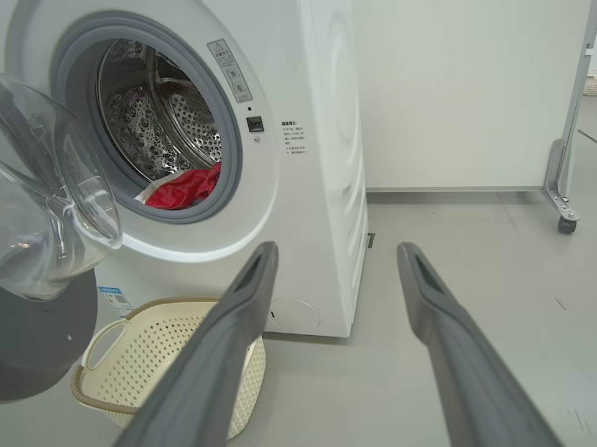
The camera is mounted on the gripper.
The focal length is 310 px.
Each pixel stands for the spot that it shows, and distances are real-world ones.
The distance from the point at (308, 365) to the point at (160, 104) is 675 mm.
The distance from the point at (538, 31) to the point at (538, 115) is 215 mm.
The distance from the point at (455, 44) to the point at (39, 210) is 949 mm.
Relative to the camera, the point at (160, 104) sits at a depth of 758 mm.
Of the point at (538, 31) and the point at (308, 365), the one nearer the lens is the point at (308, 365).
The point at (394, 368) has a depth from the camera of 564 mm.
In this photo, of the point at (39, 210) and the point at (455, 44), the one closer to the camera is the point at (39, 210).
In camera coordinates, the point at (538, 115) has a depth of 834 mm.
